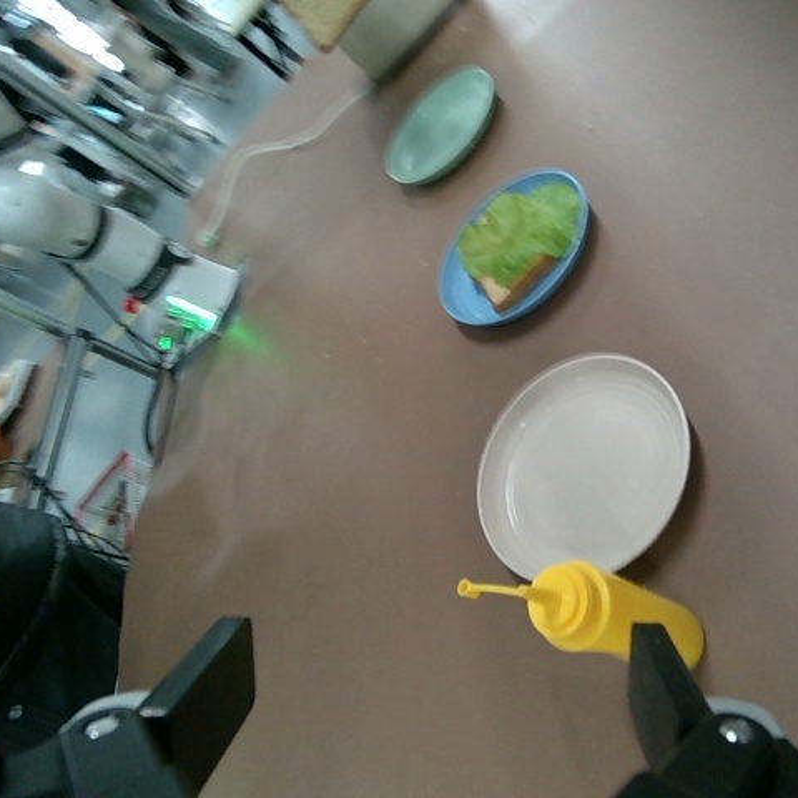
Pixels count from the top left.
Tell me which of the crinkled green lettuce leaf and the yellow squeeze bottle sits nearer to the lens. Reply in plain English. Answer: The yellow squeeze bottle is closer.
How long is the crinkled green lettuce leaf, measured along its longest visible side? I need it in cm. Reply in plain English. Answer: I'd guess 14.7 centimetres.
